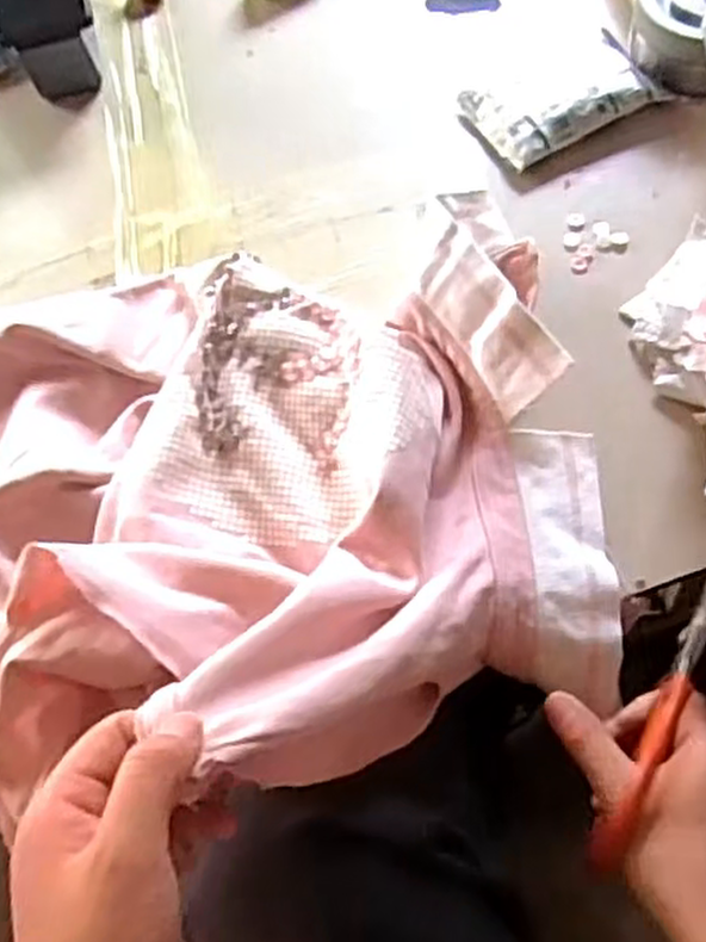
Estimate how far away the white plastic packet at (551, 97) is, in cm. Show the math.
Edges: (470, 129), (623, 51)
Actual size ≈ 13.1 cm
Size in pixels = sqrt((623 - 470)^2 + (129 - 51)^2) = 172 px
Focal length ≈ 900 px
Depth = focal length * actual size / size in pixels = 900 * 13.1 / 172 = 68.5 cm
